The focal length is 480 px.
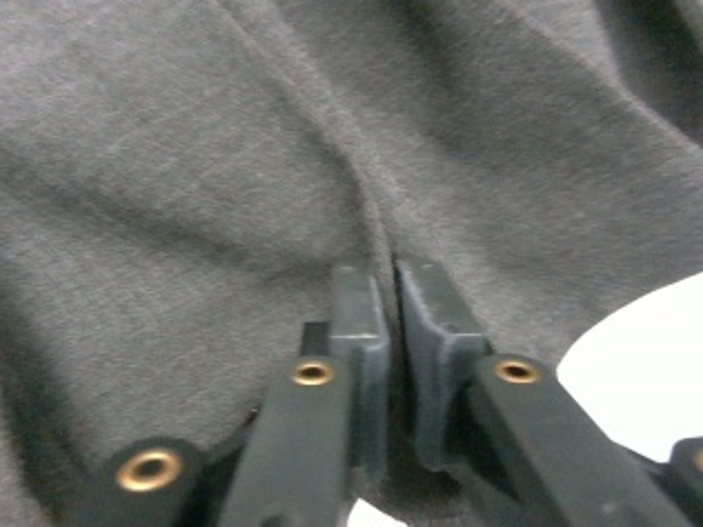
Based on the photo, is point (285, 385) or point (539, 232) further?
point (539, 232)

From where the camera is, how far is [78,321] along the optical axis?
11.0cm

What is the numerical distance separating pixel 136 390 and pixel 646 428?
14.9 centimetres

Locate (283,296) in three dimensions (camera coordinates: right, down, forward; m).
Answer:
(-0.018, 0.009, 0.127)

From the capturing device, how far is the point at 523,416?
61mm

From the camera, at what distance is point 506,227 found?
0.142 metres

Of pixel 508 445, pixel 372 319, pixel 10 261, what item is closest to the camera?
pixel 508 445

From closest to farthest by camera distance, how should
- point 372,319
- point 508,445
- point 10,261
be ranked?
point 508,445 < point 372,319 < point 10,261

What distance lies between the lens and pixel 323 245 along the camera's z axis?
0.127 meters

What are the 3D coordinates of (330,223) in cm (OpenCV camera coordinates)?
(-0.6, -1.0, 12.6)

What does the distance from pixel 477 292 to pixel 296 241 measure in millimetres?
51

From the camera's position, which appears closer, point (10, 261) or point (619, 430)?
point (10, 261)

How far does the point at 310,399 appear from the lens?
0.213ft

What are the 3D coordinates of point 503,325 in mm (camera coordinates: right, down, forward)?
(42, 17, 133)

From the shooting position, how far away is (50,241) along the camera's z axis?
0.115 m

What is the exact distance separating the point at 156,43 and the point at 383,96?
0.212 ft

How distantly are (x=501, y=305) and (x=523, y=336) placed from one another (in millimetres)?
10

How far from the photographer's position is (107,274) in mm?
117

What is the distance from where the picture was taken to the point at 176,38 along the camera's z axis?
0.129 metres

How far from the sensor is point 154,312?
0.382 feet

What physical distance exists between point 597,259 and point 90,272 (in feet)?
0.449

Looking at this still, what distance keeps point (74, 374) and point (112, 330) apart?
0.040ft
